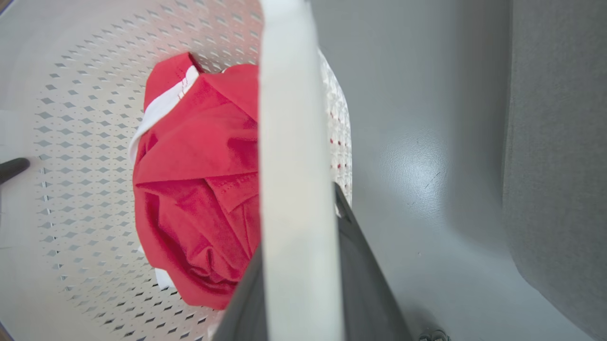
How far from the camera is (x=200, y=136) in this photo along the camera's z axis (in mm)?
136

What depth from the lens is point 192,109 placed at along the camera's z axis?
15.0 centimetres
